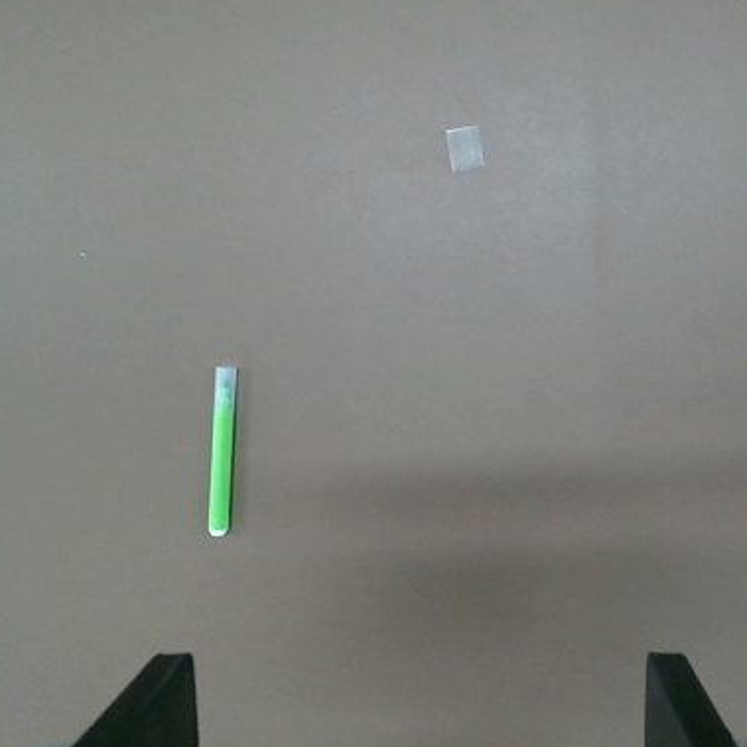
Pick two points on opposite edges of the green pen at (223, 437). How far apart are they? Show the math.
Actual span ≈ 13.2 cm
Edge pixels: (219, 535), (226, 368)
Span in pixels = √((226 − 219)² + (535 − 368)²) = 167 px
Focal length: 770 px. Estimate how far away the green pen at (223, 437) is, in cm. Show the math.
Depth = focal length × actual span / span in pixels = 770 × 13.2 / 167 = 60.9 cm
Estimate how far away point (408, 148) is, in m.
0.556
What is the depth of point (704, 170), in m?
0.541
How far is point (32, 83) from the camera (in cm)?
57.2
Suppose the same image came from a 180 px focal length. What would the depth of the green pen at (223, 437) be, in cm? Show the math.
Depth = focal length × actual span / span in pixels = 180 × 13.2 / 167 = 14.2 cm
